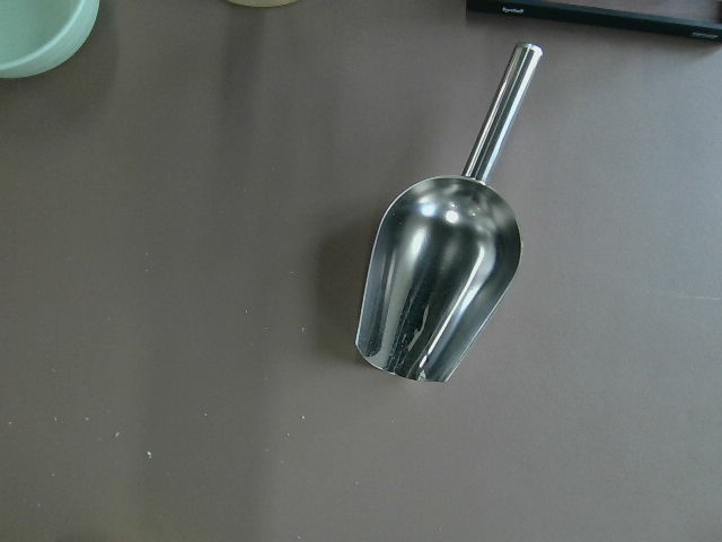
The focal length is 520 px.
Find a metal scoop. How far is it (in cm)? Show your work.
Position in the image: (447, 247)
Endpoints: (406, 190), (517, 227)
Size in pixels = sqrt((517 - 406)^2 + (227 - 190)^2) = 117 px
True size ≈ 7.8 cm
Depth = focal length * true size / size in pixels = 520 * 7.8 / 117 = 34.7 cm
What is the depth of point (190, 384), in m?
0.379
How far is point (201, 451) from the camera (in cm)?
37.8
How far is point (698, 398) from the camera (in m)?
0.393
